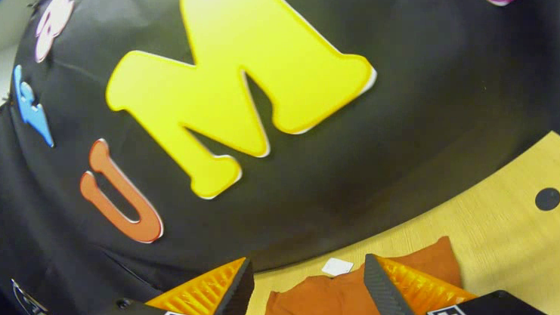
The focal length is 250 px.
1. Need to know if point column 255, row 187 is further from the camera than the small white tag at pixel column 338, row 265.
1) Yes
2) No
2
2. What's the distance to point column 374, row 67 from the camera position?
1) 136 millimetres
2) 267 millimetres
2
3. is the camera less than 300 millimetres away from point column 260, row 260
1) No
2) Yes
1
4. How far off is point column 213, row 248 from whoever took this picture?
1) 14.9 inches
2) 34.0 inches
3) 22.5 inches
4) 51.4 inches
3
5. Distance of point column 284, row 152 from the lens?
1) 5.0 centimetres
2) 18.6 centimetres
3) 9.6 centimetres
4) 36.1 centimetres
4
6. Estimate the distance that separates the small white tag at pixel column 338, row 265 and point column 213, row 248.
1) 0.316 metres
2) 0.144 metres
1
